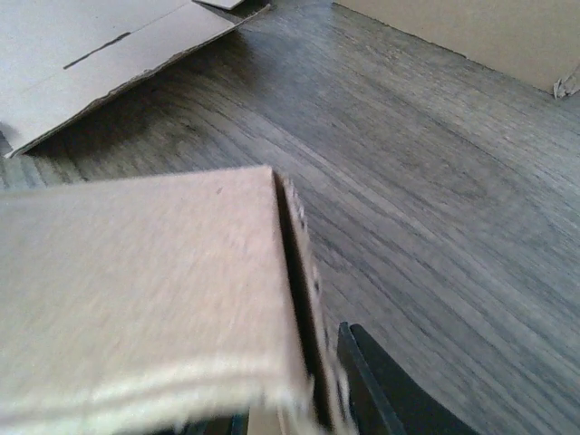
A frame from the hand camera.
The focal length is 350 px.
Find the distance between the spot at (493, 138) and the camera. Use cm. 19 centimetres
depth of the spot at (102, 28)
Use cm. 30 centimetres
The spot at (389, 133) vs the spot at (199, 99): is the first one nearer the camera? Yes
